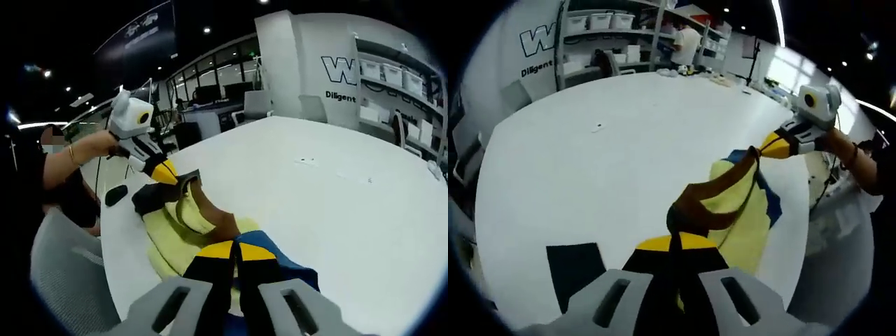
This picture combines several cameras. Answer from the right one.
Question: Which one's nearer, the white desk at (x=609, y=161) or the black template at (x=576, y=270)? Tell me briefly.
Answer: That would be the black template.

Question: Could you work out the distance between the black template at (x=576, y=270) and point (x=643, y=128)? A rough figure will do. Tell me briefly.
Answer: Approximately 0.35 m.

Question: How far into the scene is point (x=643, y=128), counting from the camera? A rough figure will do. Tell me briefly.
Answer: 0.38 m or so.

Question: Which one is closer up, point (x=673, y=129) or the garment at (x=745, y=217)? Tell me briefly.
Answer: The garment at (x=745, y=217) is closer.

Question: Determine whether point (x=683, y=65) is located at a distance greater than 1.7 m from the camera.
Answer: No.

Question: From the viewpoint of this shot, is point (x=595, y=108) under 0.95 m away?
Answer: Yes.

Question: From where this photo was taken, how far away is point (x=622, y=158)? A rough figure will do. Tell me briefly.
Answer: Its depth is about 0.29 m.

